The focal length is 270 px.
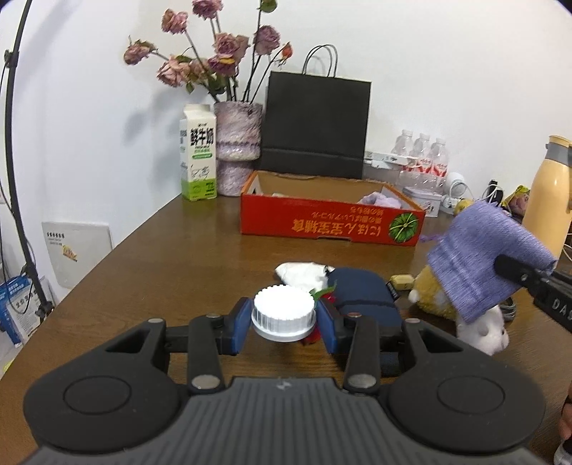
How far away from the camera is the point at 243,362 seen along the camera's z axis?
0.687 feet

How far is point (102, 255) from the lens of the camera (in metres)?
0.85

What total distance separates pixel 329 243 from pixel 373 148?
433 mm

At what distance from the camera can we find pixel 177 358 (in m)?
0.20

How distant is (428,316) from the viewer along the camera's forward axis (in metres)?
0.28

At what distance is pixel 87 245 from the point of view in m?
0.84

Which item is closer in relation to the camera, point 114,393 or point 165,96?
point 114,393

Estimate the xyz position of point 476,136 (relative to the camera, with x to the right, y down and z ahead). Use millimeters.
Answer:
(653, -345, 685)

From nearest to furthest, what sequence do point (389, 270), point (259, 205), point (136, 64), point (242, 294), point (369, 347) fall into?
point (369, 347)
point (242, 294)
point (389, 270)
point (259, 205)
point (136, 64)

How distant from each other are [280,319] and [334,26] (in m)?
0.79

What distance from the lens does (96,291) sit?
0.874ft

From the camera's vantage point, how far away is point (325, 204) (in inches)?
16.69

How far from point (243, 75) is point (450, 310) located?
72.9cm

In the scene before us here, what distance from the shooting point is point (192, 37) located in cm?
58.3

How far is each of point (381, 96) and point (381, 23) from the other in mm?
248

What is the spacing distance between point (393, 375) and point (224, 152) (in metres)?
0.58

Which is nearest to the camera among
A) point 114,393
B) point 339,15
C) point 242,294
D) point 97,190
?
point 114,393

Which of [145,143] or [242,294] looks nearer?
[242,294]

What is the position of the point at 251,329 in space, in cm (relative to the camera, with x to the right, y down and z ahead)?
(-3.1, 8.7, 24.3)

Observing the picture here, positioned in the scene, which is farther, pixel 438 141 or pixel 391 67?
pixel 438 141

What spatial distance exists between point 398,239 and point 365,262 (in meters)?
0.11

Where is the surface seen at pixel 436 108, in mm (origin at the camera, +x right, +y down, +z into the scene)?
(472, -404, 659)

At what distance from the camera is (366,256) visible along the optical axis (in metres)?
0.41
